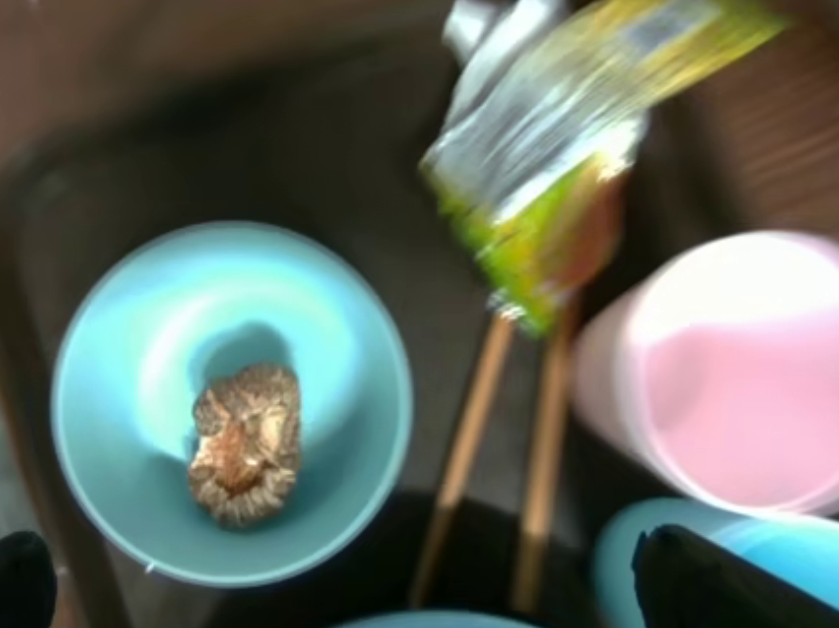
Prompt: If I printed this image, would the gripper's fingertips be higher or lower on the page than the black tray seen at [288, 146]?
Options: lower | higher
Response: lower

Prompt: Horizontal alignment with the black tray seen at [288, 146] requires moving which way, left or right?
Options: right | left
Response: left

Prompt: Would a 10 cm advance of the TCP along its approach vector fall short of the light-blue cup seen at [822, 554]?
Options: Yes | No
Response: No

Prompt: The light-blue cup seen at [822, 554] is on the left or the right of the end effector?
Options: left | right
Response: right

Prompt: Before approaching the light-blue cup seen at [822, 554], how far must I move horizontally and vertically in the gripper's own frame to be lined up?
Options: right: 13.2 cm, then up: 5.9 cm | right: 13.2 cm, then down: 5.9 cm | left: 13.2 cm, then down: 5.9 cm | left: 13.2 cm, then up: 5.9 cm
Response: right: 13.2 cm, then down: 5.9 cm

